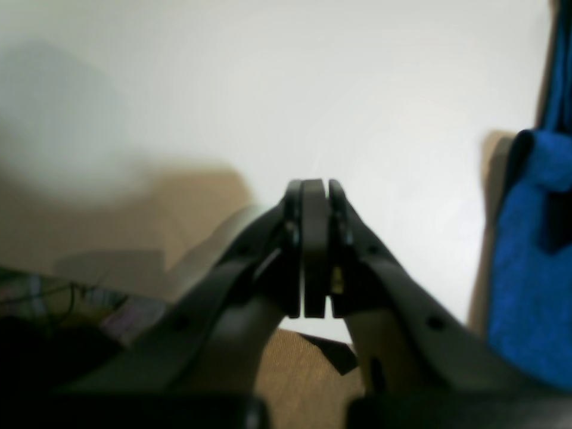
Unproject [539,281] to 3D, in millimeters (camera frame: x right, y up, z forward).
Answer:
(121, -32, 144)

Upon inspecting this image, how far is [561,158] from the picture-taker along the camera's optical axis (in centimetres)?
13.2

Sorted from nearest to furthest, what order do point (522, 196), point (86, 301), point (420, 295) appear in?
point (420, 295) → point (522, 196) → point (86, 301)

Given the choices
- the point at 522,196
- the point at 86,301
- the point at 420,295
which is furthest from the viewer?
the point at 86,301

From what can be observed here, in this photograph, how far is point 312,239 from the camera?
94 millimetres

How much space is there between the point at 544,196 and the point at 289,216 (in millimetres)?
128

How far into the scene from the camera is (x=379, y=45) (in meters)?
0.15

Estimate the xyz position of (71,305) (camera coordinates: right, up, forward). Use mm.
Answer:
(-540, -230, 857)

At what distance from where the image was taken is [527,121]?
0.14m

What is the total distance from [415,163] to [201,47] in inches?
4.44

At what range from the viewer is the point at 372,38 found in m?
0.15

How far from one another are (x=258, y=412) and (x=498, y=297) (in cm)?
14.7

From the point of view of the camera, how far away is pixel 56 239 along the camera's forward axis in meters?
0.16

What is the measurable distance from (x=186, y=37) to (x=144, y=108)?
0.04 meters

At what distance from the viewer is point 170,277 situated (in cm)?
15.6

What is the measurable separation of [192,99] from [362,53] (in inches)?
3.21

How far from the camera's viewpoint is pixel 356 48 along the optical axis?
148mm

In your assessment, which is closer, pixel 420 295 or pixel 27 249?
pixel 420 295

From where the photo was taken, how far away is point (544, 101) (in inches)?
5.60

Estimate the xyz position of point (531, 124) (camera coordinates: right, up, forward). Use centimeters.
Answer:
(11.6, 4.3, 14.3)

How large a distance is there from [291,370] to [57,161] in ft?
2.97

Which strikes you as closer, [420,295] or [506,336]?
[420,295]
